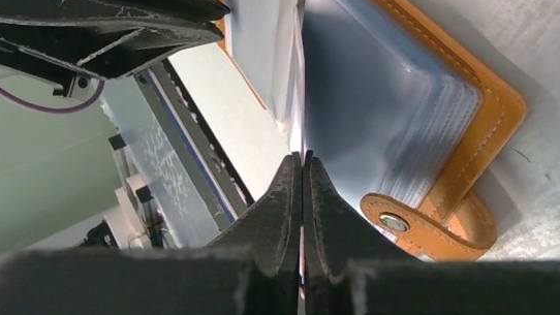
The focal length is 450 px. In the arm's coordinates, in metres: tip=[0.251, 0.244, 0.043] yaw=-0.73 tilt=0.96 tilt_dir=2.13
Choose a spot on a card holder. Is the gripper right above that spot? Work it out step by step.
Card holder: at (286, 51)
Spot straight below the gripper: (341, 143)
Offset right in the image: about -0.039 m
Offset up in the image: about 0.019 m
Image right, in the arm's axes = (cos(yaw), sin(yaw)) = (cos(-0.73), sin(-0.73)) = (0.745, -0.667)
Image up, in the arm's axes = (-sin(yaw), cos(yaw)) = (0.667, 0.745)
Move = offset right * image right + offset up * image up = -0.039 * (0.745, -0.667) + 0.019 * (0.667, 0.745) = (-0.016, 0.040) m
Goal = tip + move = (0.251, 0.244) + (-0.016, 0.040) = (0.235, 0.284) m
Length of the move = sqrt((-0.016)^2 + 0.040^2) = 0.043 m
Lined up (within 0.02 m)? 0.043 >= 0.02, so no
